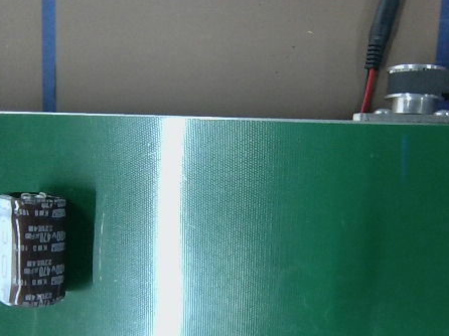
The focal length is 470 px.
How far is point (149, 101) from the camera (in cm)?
28.7
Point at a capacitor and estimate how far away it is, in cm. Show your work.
Location: (31, 218)
Edge pixels: (31, 193), (31, 306)
Apparent span = 306 − 193 = 113 px
Real span ≈ 5.5 cm
Depth = focal length × real span ÷ apparent span = 470 × 5.5 ÷ 113 = 22.9 cm
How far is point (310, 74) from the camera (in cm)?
26.3
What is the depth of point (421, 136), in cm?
19.1
